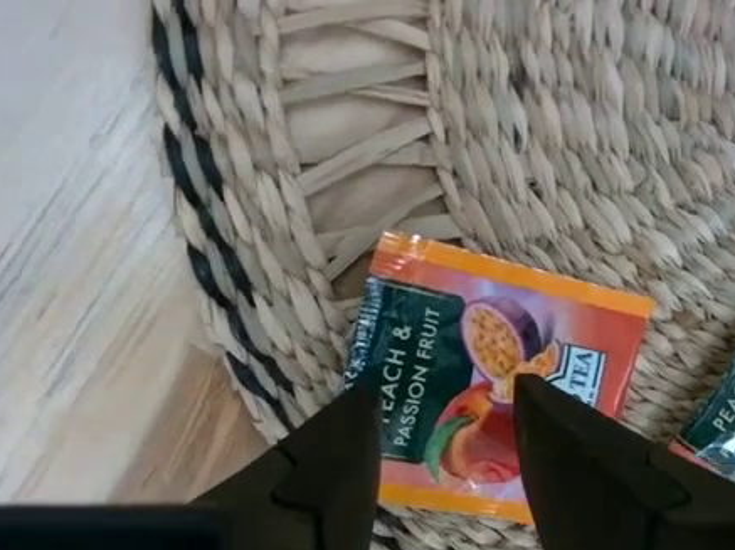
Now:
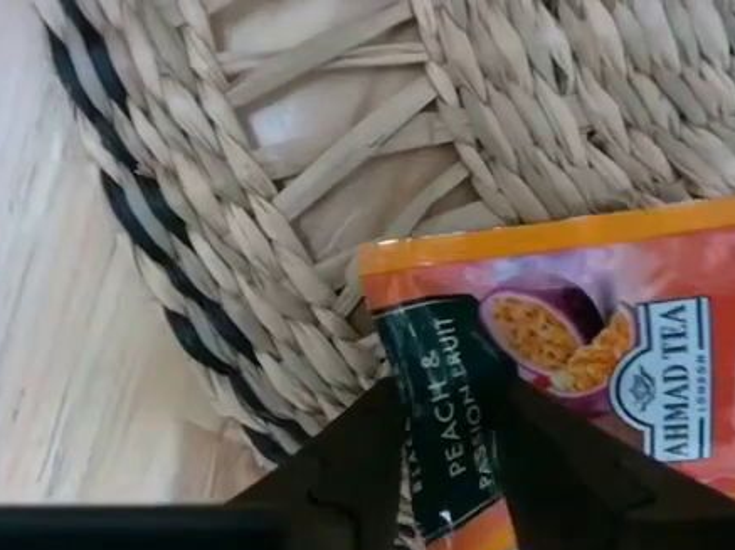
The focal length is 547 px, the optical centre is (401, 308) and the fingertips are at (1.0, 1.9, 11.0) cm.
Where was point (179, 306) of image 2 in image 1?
[200, 244]
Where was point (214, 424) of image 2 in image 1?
[211, 349]
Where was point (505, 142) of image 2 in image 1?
[473, 175]
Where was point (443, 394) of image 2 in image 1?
[398, 360]
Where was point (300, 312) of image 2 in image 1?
[297, 269]
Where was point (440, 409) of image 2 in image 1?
[389, 369]
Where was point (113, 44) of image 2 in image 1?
[203, 36]
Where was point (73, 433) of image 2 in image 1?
[89, 338]
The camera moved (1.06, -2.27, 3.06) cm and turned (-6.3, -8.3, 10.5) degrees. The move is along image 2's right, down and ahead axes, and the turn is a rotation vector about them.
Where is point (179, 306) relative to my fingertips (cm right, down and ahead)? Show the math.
In image 1: (200, 244)
Lens distortion: small
With the camera's turn undone = (200, 244) rotated by (6.3, 8.3, -10.5) degrees = (270, 216)
Shift in x = 270 - 179 = 91 px
Pixels from centre = 270 - 401 = -131 px
Depth = (focal length * move right - pixels from centre * move ahead) / shift = (547 * 1.06 - (-131) * 3.06) / 91 = (579.82 - (-400.86)) / 91 = 980.68 / 91 = 10.8 cm
Right of the camera = (x - centre x) * depth / focal length = (179 - 401) * 10.8 / 547 = -4.4 cm
Down from the camera = (y - centre y) * depth / focal length = (306 - 308) * 10.8 / 547 = 0.0 cm
Offset = (right, down, depth) - fingertips = (-4.4, 0.0, 10.8) - (1.0, 1.9, 11.0) = (-5.4, -1.9, -0.2) cm
Between the fingers? no
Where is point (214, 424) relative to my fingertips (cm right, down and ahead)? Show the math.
In image 1: (211, 349)
Lens distortion: small
With the camera's turn undone = (211, 349) rotated by (6.3, 8.3, -10.5) degrees = (301, 314)
Shift in y = 314 - 424 = -110 px
Pixels from centre = 314 - 308 = 6 px
Depth = (focal length * move down - pixels from centre * move ahead) / shift = (547 * (-2.27) - 6 * 3.06) / (-110) = (-1241.69 - 18.36) / (-110) = -1260.05 / (-110) = 11.5 cm
Right of the camera = (x - centre x) * depth / focal length = (214 - 401) * 11.5 / 547 = -3.9 cm
Down from the camera = (y - centre y) * depth / focal length = (424 - 308) * 11.5 / 547 = 2.4 cm
Offset = (right, down, depth) - fingertips = (-3.9, 2.4, 11.5) - (1.0, 1.9, 11.0) = (-4.9, 0.5, 0.5) cm
Between the fingers? maybe
